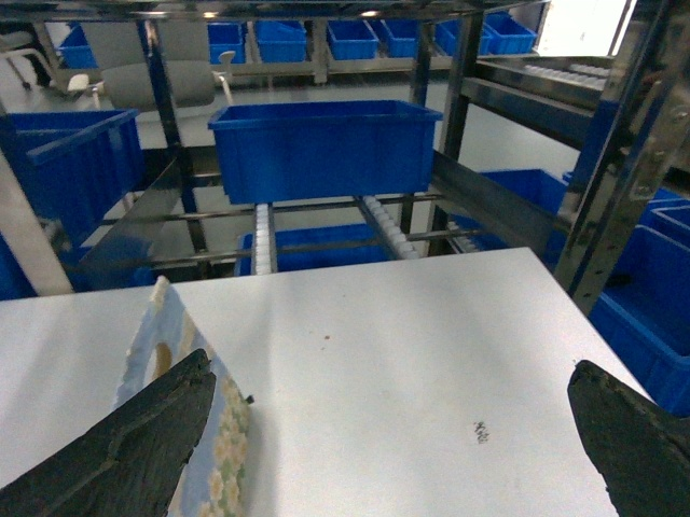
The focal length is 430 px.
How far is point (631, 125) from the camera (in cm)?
51.2
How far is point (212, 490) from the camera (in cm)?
25.2
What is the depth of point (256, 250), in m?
0.720
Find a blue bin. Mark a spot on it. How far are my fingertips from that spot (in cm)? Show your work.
Where the fingertips would meet: pixel (392, 365), depth ≈ 10.1 cm
Blue bin: pixel (389, 164), depth ≈ 90.3 cm
Forward = object depth − fingertip depth = 90.3 − 10.1 = 80.2 cm
Right of the fingertips ≈ 6.6 cm
Down from the fingertips ≈ -24.2 cm
Straight-line distance = √(forward² + right² + down²) = √(80.2² + 6.6² + (-24.2)²) = 84.0 cm
